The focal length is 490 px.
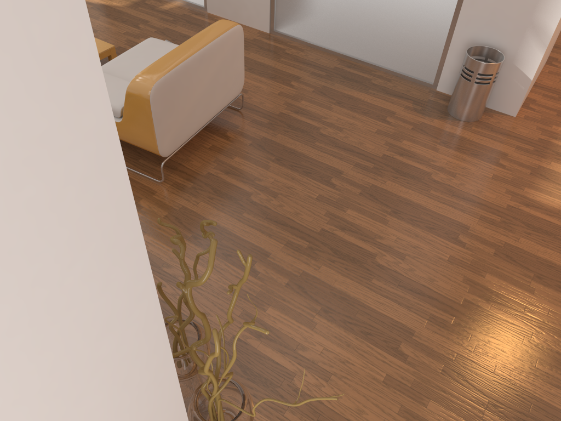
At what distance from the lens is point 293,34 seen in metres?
4.18

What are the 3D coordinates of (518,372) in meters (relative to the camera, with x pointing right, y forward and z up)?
(1.03, 2.11, -0.70)

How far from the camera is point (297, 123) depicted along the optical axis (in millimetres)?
3352

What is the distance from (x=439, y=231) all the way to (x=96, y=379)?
2.27 meters

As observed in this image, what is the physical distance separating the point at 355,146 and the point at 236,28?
1.05m

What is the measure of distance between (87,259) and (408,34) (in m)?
3.51

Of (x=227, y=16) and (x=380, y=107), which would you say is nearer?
(x=380, y=107)

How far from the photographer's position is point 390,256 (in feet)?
8.35

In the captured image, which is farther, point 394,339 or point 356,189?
point 356,189

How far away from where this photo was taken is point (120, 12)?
447 centimetres

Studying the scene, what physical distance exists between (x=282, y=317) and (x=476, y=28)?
7.91ft

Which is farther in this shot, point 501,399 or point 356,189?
point 356,189

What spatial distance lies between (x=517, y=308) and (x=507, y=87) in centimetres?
177

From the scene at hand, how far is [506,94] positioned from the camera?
3.45 metres

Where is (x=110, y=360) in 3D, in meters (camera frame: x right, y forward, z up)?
(-0.26, 0.74, -0.23)

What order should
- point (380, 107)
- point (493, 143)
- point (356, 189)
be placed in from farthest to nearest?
point (380, 107) → point (493, 143) → point (356, 189)

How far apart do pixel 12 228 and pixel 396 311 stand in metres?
2.05

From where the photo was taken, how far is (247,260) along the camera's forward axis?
116 cm

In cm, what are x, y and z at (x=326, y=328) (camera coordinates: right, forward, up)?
(21, 223, -54)

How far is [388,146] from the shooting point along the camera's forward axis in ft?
10.5

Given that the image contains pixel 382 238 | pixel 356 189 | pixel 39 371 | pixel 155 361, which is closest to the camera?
pixel 39 371

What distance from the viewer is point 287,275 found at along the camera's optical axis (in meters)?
2.43

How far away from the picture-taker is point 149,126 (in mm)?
2573
